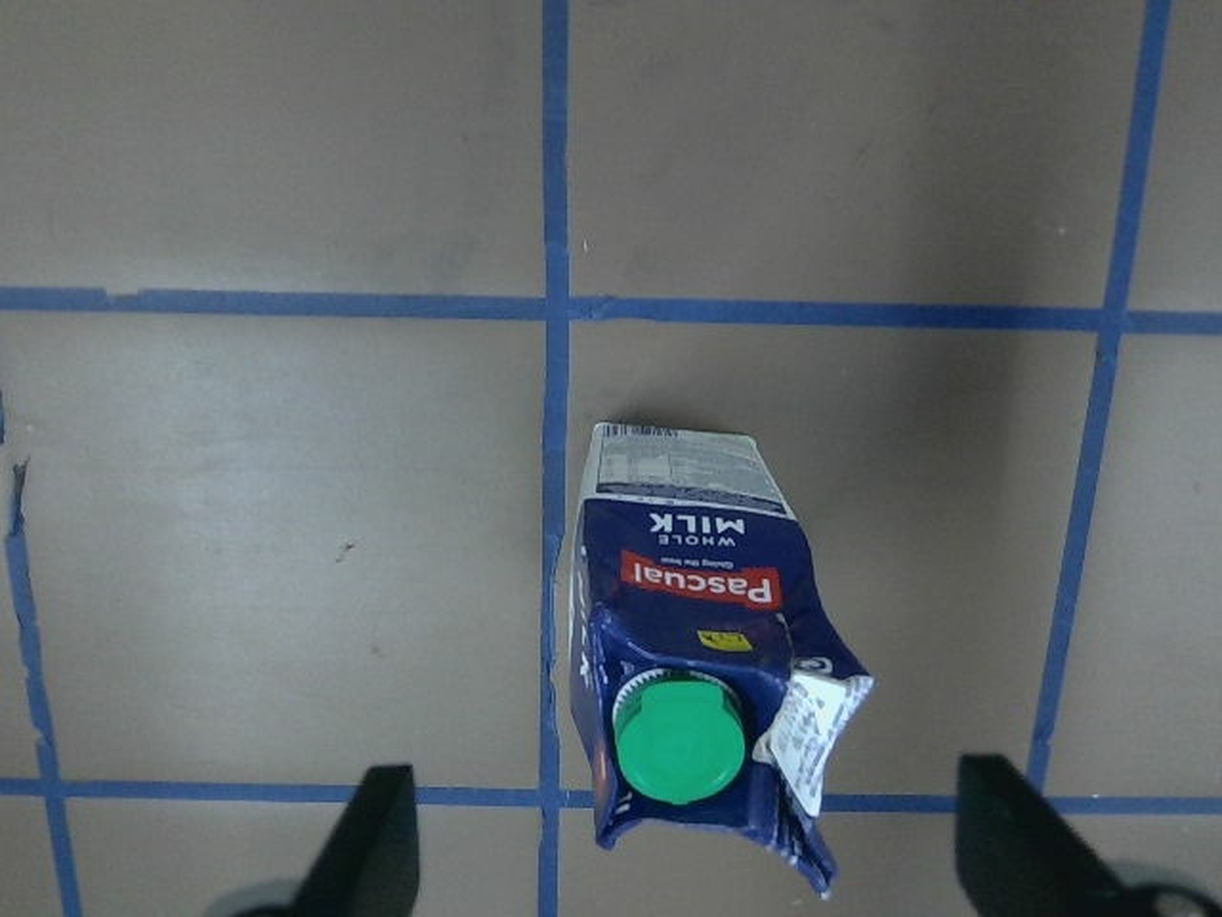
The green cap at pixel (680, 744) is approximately 3cm in width.
